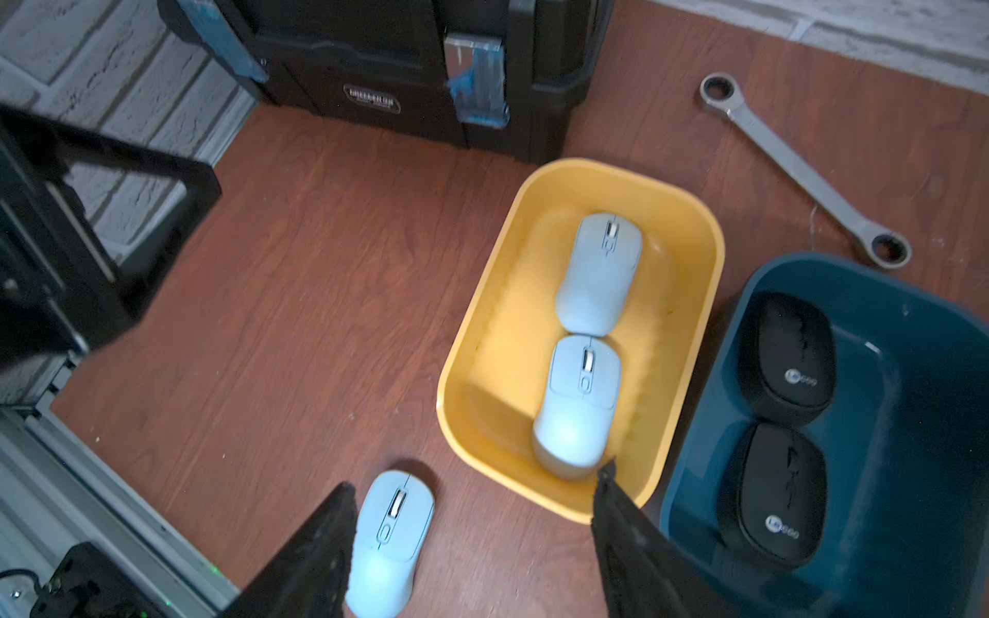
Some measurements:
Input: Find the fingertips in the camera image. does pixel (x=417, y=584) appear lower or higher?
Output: In the camera image, pixel (x=417, y=584) appears lower than the fingertips.
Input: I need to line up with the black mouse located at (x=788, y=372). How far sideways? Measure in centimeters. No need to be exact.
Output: Just about 23 cm to the right.
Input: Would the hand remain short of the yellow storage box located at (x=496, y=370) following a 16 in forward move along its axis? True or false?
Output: false
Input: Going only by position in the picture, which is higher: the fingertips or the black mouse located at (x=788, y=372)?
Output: The black mouse located at (x=788, y=372) is higher in the picture.
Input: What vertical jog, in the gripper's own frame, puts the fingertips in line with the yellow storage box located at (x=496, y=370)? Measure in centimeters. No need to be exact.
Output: Go 11 cm down.
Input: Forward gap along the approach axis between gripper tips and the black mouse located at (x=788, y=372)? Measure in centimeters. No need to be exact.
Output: 16 cm more.
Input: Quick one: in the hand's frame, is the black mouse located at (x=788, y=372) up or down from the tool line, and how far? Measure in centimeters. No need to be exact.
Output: Shift 7 cm down.
